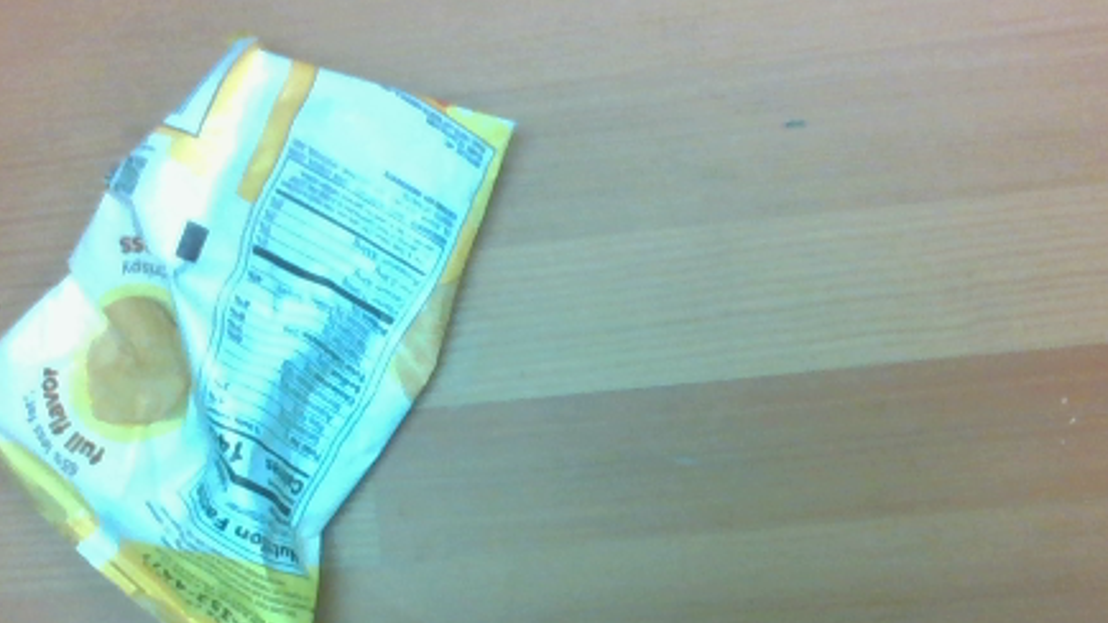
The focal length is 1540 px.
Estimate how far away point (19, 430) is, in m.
0.40
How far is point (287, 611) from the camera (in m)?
0.39
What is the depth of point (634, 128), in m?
0.41
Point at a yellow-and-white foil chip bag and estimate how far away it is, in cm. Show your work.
Position in the image: (197, 394)
Edges: (112, 578), (324, 69)
Span in the image = √((324 − 112)² + (578 − 69)²) = 551 px
Real span ≈ 14.0 cm
Depth = focal length × real span / span in the image = 1540 × 14.0 / 551 = 39.1 cm
